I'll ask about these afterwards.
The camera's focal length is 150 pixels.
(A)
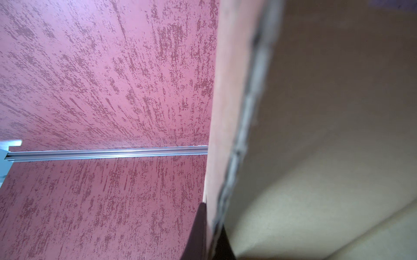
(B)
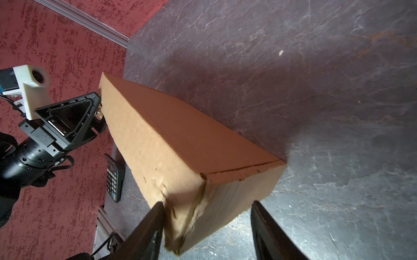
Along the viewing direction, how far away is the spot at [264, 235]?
7.3 centimetres.
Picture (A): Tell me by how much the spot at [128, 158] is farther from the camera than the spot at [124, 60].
42.2 centimetres.
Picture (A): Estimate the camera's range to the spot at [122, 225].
60.7 centimetres.
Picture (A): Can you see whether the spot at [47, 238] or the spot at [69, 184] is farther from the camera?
The spot at [69, 184].
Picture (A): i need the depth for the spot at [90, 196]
63.9 centimetres.
